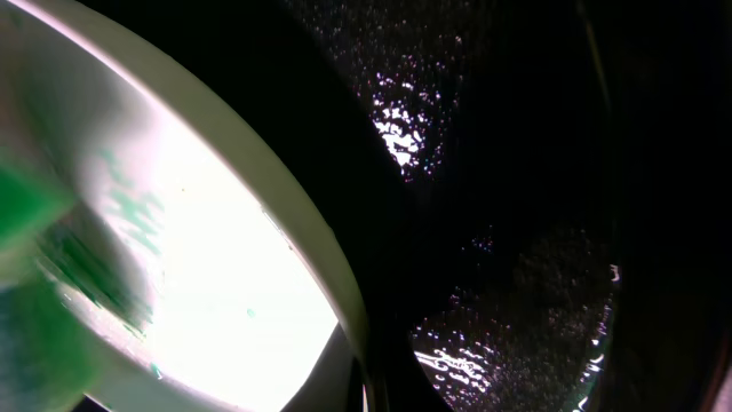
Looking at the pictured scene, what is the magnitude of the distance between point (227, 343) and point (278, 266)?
0.05m

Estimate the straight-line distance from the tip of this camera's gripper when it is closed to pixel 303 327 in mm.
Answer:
22

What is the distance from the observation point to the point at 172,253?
117 mm

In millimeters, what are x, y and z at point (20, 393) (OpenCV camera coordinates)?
(-136, 75, 147)

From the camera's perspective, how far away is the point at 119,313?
0.497 feet

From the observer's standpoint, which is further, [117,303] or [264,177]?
[117,303]

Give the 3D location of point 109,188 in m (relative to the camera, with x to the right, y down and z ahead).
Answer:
(-0.077, -0.005, 0.112)

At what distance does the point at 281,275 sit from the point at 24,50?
0.09 meters

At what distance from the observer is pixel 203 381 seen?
0.15 metres

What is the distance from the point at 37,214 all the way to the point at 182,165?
0.07 m

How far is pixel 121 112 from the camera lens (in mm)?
97

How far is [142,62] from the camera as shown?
0.249ft

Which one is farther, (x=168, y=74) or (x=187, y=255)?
(x=187, y=255)

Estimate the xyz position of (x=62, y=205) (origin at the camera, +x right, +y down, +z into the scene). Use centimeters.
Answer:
(-10.5, 0.0, 12.8)

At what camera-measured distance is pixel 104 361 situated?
16.4 centimetres

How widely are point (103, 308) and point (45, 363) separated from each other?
1.17 inches

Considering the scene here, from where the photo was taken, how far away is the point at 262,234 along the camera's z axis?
3.86 inches

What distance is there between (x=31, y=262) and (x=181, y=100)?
12.8cm

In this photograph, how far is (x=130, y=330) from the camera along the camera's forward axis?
0.15 metres

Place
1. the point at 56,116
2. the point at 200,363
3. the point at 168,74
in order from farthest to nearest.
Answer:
the point at 200,363 > the point at 56,116 > the point at 168,74

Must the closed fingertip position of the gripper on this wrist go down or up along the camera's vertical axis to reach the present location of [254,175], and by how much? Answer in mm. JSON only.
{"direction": "up", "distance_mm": 41}

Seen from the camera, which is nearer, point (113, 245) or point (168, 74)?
point (168, 74)

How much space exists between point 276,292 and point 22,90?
0.308 ft

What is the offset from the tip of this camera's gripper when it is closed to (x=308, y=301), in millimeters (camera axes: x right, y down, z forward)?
(-15, -8, 7)

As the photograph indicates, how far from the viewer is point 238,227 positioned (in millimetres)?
101

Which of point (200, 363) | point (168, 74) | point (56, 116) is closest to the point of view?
point (168, 74)
